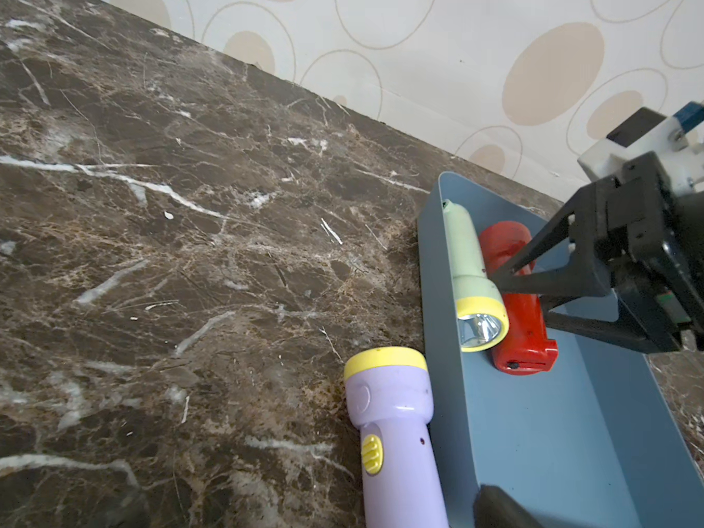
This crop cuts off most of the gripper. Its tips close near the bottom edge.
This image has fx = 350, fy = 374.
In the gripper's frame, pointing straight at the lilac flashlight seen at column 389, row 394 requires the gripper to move down.
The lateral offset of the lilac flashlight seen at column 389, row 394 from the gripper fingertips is 3.8cm to the right.
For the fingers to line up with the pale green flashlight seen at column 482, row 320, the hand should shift 11.5cm to the right.
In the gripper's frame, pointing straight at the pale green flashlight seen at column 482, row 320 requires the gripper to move down.
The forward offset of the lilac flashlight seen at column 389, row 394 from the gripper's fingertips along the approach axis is 7.3cm.
